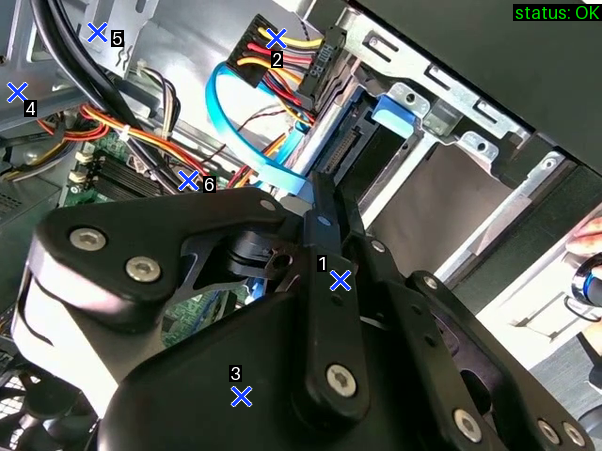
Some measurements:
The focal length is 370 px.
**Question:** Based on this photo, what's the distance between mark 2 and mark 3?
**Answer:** ~0.122 meters

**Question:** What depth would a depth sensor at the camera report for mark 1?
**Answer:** ~0.091 meters

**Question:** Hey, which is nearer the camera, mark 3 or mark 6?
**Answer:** Mark 3

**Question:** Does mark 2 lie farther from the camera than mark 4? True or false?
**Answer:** False

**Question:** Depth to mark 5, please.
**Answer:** ~0.227 meters

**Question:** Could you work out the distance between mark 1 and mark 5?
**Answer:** ~0.232 meters

